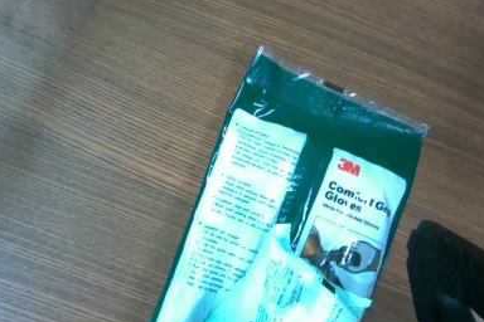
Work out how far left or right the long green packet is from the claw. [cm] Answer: Right 7.6 centimeters.
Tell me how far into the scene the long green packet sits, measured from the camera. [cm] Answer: 26.8 centimeters.
